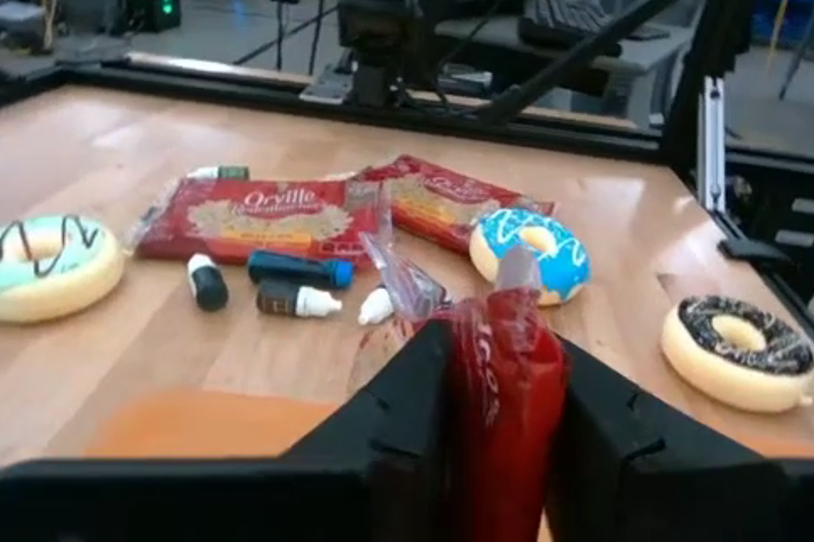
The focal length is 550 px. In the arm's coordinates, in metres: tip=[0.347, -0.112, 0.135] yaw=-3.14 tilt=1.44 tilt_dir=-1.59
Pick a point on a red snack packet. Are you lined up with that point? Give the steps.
Red snack packet: at (504, 365)
Going straight down, the gripper lands: below the image
Gap right in the image ≈ -0.002 m
Gap up in the image ≈ -0.026 m, after correcting for the viewing angle (in raw pixels, the point is above the landing spot)
Image right, in the arm's axes = (cos(yaw), sin(yaw)) = (cos(-3.14), sin(-3.14)) = (-1.000, -0.002)
Image up, in the arm's axes = (-sin(yaw), cos(yaw)) = (0.002, -1.000)
Move = gap right × image right + gap up × image up = -0.002 × (-1.000, -0.002) + (-0.026) × (0.002, -1.000) = (0.002, 0.026) m
Goal = tip + move = (0.347, -0.112) + (0.002, 0.026) = (0.349, -0.086) m
Distance to move = √(0.002² + 0.026²) = 0.026 m
Lined up (within 0.02 m)? 0.026 ≥ 0.02, so no
